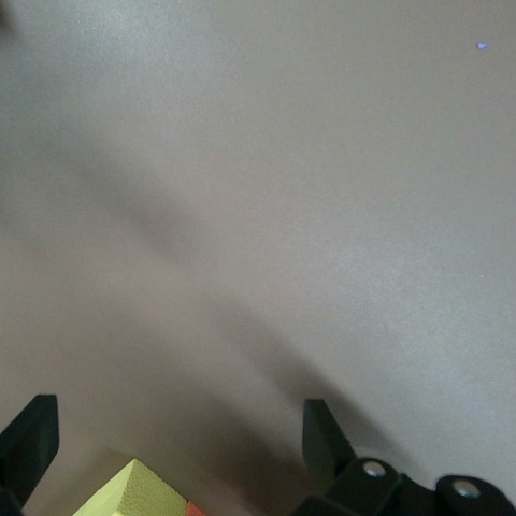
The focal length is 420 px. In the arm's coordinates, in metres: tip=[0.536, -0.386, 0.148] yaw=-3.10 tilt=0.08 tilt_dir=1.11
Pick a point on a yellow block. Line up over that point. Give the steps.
Yellow block: pixel (135, 493)
Spot straight below the gripper: (201, 313)
Gap right in the picture ≈ -0.052 m
Gap up in the picture ≈ -0.134 m
Picture right, in the arm's axes = (cos(yaw), sin(yaw)) = (cos(-3.10), sin(-3.10)) = (-0.999, -0.042)
Picture up, in the arm's axes = (-sin(yaw), cos(yaw)) = (0.042, -0.999)
Move = gap right × picture right + gap up × picture up = -0.052 × (-0.999, -0.042) + (-0.134) × (0.042, -0.999) = (0.046, 0.136) m
New position = tip + move = (0.536, -0.386) + (0.046, 0.136) = (0.582, -0.250) m
Length of the move = √(0.046² + 0.136²) = 0.144 m
Lined up already (within 0.02 m)? 0.144 ≥ 0.02, so no
